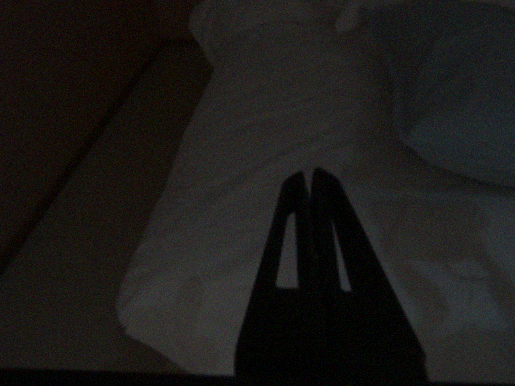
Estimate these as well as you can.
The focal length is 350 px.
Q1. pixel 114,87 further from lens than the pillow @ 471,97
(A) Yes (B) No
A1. (A)

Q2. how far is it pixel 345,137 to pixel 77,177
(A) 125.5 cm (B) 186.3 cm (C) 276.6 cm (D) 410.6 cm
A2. (A)

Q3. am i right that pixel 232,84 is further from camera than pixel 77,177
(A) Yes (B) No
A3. (B)

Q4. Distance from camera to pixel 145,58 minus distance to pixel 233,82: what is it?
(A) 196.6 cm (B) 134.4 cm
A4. (B)

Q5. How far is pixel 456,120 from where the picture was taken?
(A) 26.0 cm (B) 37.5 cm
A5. (B)

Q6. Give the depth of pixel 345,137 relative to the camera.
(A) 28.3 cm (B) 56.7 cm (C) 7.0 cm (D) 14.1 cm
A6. (B)

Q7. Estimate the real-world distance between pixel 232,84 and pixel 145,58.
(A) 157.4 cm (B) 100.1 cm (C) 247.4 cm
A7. (A)

